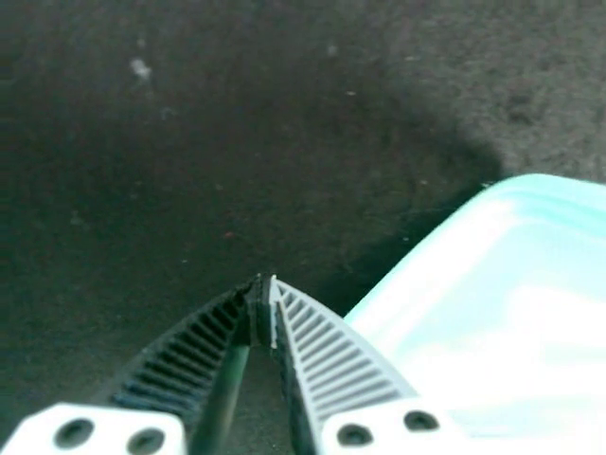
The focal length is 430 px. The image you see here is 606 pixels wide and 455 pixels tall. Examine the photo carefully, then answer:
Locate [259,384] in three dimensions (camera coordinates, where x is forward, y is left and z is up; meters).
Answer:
(0.196, 0.015, -0.074)

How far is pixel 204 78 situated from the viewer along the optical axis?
151 mm

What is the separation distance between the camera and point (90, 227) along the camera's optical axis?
17.2 cm

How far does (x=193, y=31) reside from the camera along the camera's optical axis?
14.6 centimetres

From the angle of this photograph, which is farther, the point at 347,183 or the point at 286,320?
the point at 347,183

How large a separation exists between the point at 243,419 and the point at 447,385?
0.308 feet

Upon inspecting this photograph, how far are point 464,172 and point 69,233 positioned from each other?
155 millimetres

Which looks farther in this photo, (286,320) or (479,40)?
(479,40)

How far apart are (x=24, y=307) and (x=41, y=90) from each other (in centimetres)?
9.1

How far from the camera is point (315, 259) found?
175 mm

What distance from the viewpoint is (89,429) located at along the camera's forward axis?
0.072 meters

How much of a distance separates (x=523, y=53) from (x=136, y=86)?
134mm

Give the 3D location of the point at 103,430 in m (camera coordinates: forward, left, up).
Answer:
(0.070, 0.031, -0.034)

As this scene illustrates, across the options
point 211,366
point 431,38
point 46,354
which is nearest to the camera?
point 211,366

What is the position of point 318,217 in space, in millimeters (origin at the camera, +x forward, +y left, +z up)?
(168, -10, 2)

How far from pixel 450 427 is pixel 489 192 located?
0.112m

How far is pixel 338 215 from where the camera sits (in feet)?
0.552

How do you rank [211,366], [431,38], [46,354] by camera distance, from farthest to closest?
[46,354]
[431,38]
[211,366]

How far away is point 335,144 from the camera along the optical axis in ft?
0.520

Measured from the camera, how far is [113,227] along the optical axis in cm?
17.1

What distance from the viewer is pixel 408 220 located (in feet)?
0.554

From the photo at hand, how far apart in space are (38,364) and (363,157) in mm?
168
